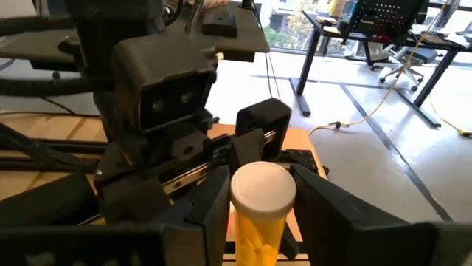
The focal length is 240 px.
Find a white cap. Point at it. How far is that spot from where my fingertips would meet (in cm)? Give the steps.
Where the fingertips would meet: at (264, 174), depth ≈ 10.9 cm
White cap: at (262, 182), depth ≈ 9.5 cm
Forward = object depth − fingertip depth = 9.5 − 10.9 = -1.4 cm
Right of the fingertips ≈ -0.2 cm
Down from the fingertips ≈ 0.1 cm
Straight-line distance = √(forward² + right² + down²) = √((-1.4)² + (-0.2)² + 0.1²) = 1.4 cm
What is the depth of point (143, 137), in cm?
13.7
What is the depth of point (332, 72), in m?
3.142
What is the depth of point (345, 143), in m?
2.025
